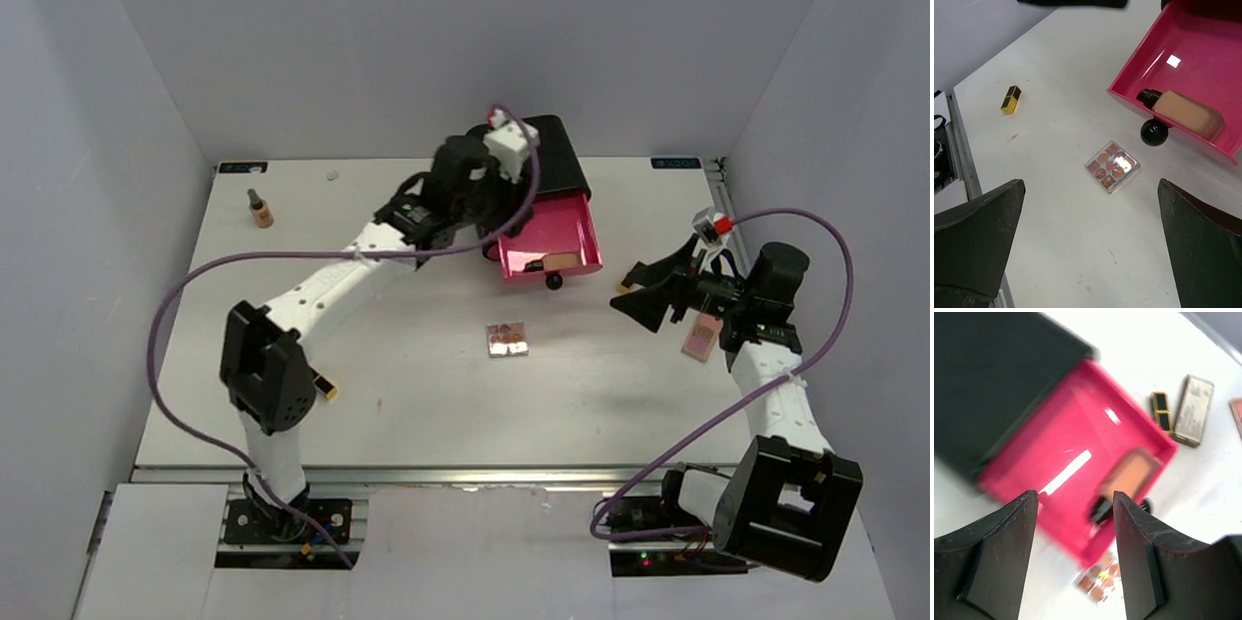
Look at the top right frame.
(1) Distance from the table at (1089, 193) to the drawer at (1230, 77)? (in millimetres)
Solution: About 253 millimetres.
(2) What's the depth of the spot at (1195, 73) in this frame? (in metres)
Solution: About 0.287 metres.
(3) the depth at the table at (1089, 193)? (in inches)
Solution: About 15.9 inches.
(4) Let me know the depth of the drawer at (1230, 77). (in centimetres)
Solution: About 26.4 centimetres.
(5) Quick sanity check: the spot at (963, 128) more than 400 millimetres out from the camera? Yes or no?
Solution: Yes.
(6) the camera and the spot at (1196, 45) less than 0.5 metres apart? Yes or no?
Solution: Yes.
